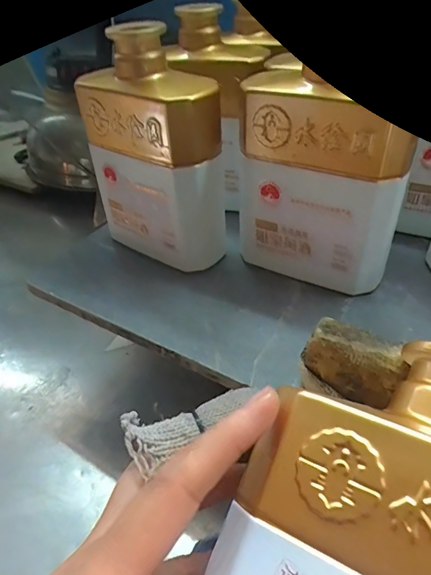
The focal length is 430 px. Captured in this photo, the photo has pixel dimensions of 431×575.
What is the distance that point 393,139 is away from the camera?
0.798 feet

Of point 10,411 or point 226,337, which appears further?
point 10,411

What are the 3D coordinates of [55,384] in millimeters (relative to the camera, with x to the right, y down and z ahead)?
(-157, 95, 419)

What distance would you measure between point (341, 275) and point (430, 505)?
0.200m

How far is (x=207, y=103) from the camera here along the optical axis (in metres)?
0.274

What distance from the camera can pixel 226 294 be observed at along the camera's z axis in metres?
0.332

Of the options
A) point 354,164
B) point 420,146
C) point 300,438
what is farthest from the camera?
point 420,146

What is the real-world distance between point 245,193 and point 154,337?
125 millimetres

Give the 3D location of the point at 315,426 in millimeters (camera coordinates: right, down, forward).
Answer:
(34, 47, 145)

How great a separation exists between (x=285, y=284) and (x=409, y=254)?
11.2 cm

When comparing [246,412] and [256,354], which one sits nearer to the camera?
[246,412]

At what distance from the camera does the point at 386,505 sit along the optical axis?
129 mm

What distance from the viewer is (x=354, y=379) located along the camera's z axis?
185 millimetres

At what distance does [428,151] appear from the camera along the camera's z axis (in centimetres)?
32.4

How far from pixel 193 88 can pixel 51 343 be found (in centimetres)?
31.3

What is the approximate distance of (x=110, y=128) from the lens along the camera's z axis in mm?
302

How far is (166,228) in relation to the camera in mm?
330

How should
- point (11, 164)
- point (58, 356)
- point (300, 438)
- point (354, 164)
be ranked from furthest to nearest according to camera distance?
point (11, 164), point (58, 356), point (354, 164), point (300, 438)

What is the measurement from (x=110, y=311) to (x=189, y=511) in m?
0.208

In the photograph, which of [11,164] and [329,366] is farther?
[11,164]

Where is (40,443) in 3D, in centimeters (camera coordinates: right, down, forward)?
(-15.3, 13.6, 37.5)

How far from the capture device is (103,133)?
12.09 inches

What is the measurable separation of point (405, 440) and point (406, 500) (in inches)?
0.68
